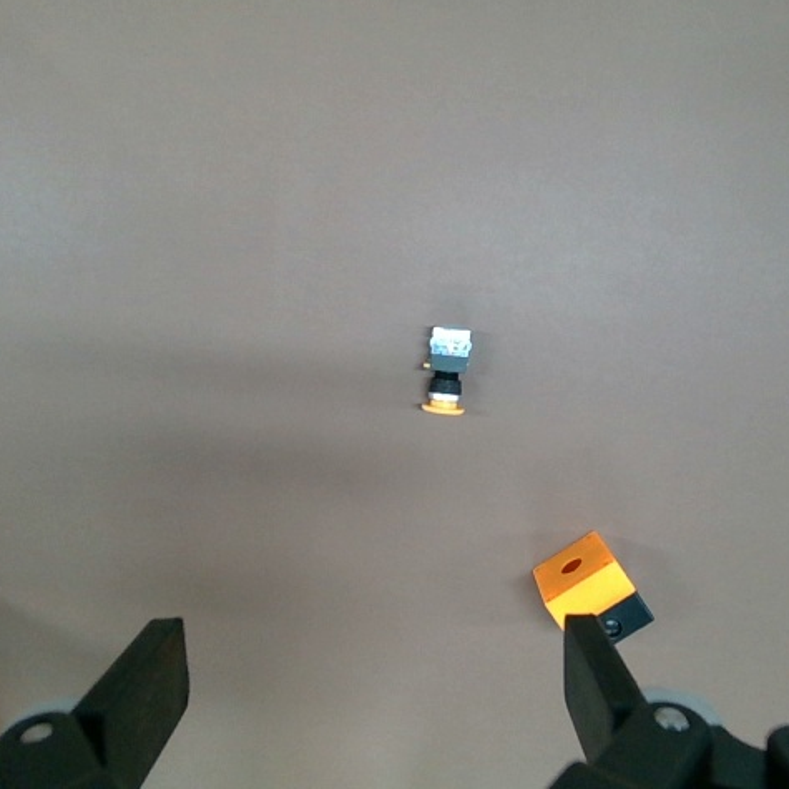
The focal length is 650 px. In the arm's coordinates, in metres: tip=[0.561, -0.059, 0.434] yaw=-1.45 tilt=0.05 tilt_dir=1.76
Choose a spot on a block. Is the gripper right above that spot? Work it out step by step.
Block: pixel (582, 580)
Going straight down, the gripper lands at: (425, 403)
Offset right in the image ≈ 0.133 m
Offset up in the image ≈ -0.146 m
Image right, in the arm's axes = (cos(yaw), sin(yaw)) = (cos(-1.45), sin(-1.45)) = (0.121, -0.993)
Image up, in the arm's axes = (-sin(yaw), cos(yaw)) = (0.993, 0.121)
Move = offset right * image right + offset up * image up = 0.133 * (0.121, -0.993) + (-0.146) * (0.993, 0.121) = (-0.129, -0.150) m
Target = tip + move = (0.561, -0.059) + (-0.129, -0.150) = (0.432, -0.209) m
Length of the move = sqrt((-0.129)^2 + (-0.150)^2) = 0.198 m
Lined up (within 0.02 m)? 0.198 >= 0.02, so no
